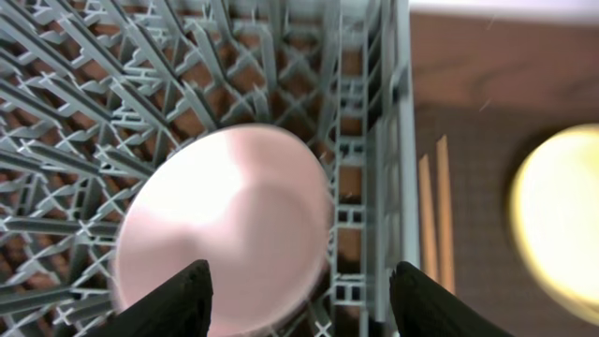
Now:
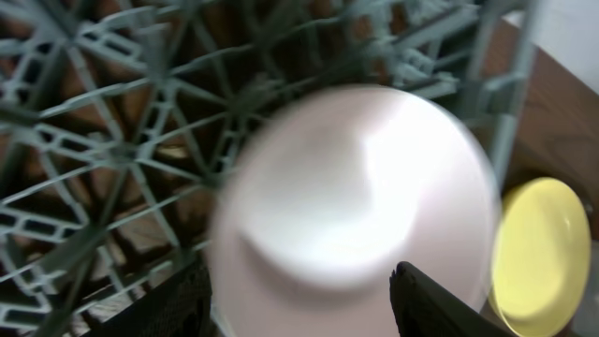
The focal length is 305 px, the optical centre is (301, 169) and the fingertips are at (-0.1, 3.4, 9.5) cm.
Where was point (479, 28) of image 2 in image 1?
[381, 39]
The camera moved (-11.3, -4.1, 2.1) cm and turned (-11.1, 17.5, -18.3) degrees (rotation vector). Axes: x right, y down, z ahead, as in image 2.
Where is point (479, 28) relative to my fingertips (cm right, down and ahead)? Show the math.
Same point in image 1: (381, 39)
Lens distortion: small
Corrected for the turn = (381, 39) rotated by (11.1, -17.5, 18.3) degrees = (338, -8)
Parallax in x = 338 − 479 = -141 px
Pixels from centre = 338 − 301 = 37 px
Depth = (focal length × move right − pixels from centre × move ahead) / parallax = (305 × (-11.3) − 37 × 2.1) / (-141) = (-3446.5 − 77.7) / (-141) = -3524.2 / (-141) = 25.0 cm
Right of the camera ≈ 14.8 cm
Down from the camera ≈ -11.7 cm
From the fingertips = (right, down, depth) − fingertips = (14.8, -11.7, 25.0) − (-0.1, 3.4, 9.5) = (14.9, -15.1, 15.5) cm
Between the fingers? no
